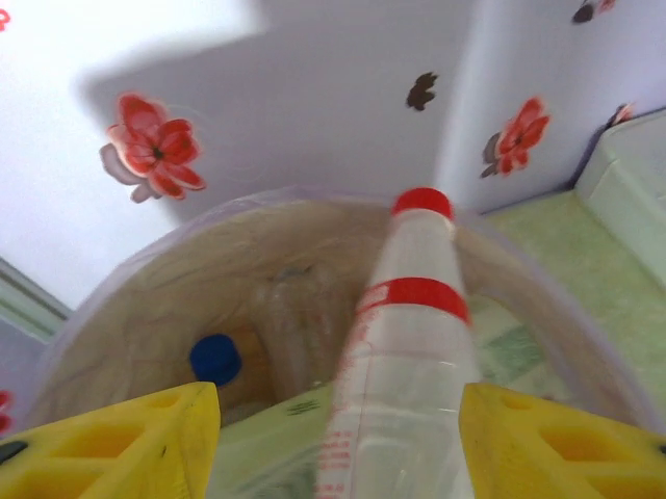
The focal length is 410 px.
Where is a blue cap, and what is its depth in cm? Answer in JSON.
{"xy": [215, 363], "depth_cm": 25.6}
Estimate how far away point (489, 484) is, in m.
0.077
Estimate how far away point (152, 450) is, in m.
0.065
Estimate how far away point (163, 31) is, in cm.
30.0
